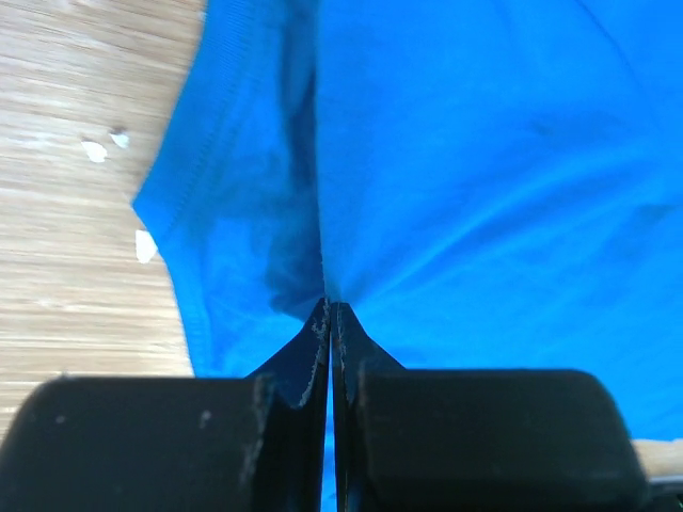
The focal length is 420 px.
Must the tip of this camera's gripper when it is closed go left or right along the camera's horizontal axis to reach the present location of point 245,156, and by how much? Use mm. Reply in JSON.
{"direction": "left", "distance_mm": 33}

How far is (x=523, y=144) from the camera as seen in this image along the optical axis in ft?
0.60

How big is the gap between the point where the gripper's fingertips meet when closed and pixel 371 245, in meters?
0.05

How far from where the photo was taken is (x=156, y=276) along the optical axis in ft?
0.60

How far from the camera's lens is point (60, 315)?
0.598 feet

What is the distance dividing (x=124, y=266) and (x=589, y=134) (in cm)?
21.2

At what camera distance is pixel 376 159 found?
6.72 inches

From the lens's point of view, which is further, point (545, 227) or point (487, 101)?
point (545, 227)

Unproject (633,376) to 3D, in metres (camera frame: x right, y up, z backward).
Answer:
(0.213, -0.086, -0.304)

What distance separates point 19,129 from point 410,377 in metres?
0.17

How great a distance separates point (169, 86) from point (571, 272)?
0.22 metres

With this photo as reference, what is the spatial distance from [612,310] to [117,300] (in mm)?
276

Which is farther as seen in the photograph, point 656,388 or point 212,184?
point 656,388

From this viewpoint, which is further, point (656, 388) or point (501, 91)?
point (656, 388)

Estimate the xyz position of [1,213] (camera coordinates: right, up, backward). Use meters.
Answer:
(-0.127, 0.017, -0.154)

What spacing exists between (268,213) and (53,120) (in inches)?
3.16

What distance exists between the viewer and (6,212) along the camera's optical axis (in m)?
0.15

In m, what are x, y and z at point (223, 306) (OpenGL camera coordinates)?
(-0.054, -0.022, -0.190)

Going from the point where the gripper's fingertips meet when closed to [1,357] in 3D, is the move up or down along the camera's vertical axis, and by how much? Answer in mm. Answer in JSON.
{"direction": "down", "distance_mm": 27}

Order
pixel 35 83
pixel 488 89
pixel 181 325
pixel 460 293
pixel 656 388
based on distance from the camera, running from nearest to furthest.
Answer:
1. pixel 35 83
2. pixel 488 89
3. pixel 181 325
4. pixel 460 293
5. pixel 656 388

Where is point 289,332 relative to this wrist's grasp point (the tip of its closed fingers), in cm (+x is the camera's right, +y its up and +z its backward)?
(-2.2, -1.7, -5.3)

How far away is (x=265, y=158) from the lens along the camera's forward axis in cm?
16.0

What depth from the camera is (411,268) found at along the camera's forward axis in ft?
0.65

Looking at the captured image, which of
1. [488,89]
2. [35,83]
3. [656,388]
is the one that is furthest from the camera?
[656,388]

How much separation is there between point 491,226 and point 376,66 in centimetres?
9.3

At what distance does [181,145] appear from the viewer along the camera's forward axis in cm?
14.9

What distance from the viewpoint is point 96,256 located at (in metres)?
0.17
